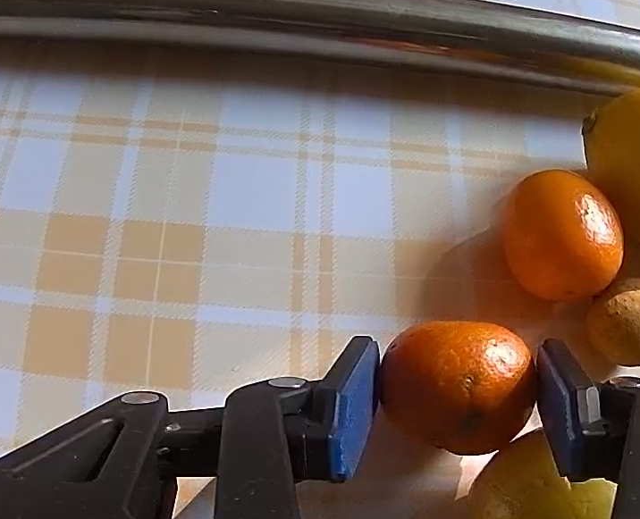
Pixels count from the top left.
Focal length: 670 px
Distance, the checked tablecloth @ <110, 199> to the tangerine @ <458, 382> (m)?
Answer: 0.119 m
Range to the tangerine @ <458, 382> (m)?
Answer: 0.136 m
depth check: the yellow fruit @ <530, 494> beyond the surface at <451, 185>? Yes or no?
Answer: no
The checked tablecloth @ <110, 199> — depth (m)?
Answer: 0.197 m
